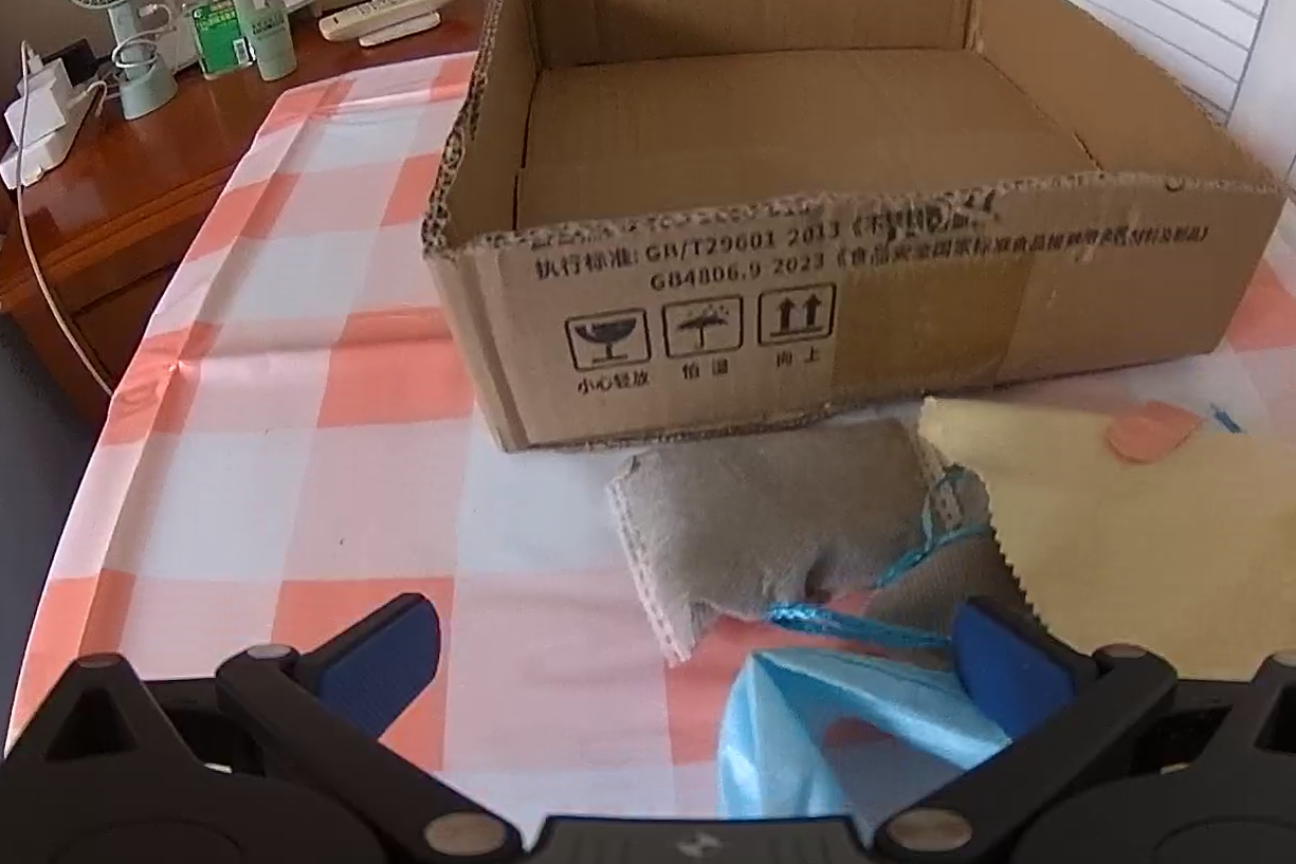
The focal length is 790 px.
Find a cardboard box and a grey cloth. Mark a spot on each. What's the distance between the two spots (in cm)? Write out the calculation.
Cardboard box: at (773, 222), depth ≈ 17.4 cm
Grey cloth: at (745, 524), depth ≈ 18.6 cm
Offset in the image plane ≈ 7.0 cm
Depth offset = 18.6 - 17.4 = 1.2 cm
Straight-line distance = √(offset in the image plane² + depth offset²) = √(7.0² + 1.2²) = 7.1 cm
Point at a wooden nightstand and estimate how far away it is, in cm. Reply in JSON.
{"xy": [115, 218], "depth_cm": 43.6}
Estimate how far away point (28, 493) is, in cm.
41.4
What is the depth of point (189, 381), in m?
0.247
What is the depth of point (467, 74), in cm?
39.7
